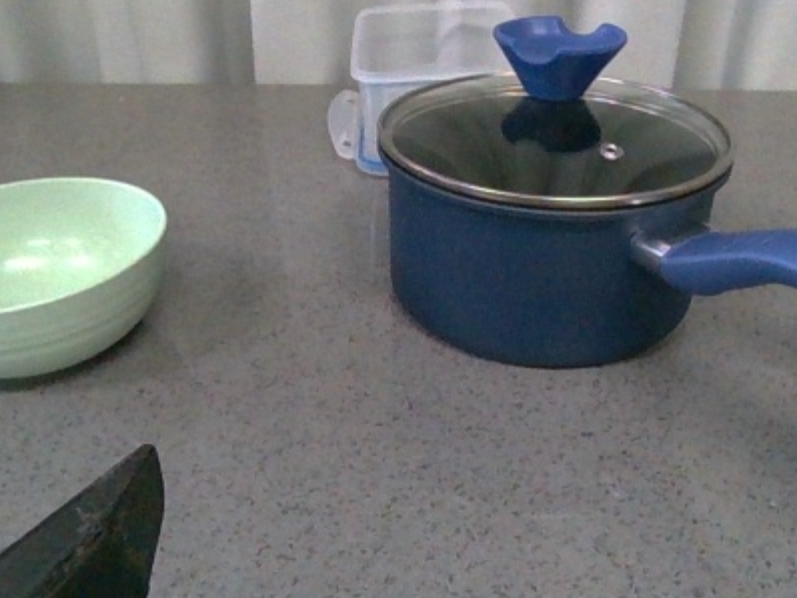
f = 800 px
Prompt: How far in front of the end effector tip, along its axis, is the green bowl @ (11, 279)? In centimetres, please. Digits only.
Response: 28.0

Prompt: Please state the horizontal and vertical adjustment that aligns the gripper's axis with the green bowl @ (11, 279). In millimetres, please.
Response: left 214 / down 130

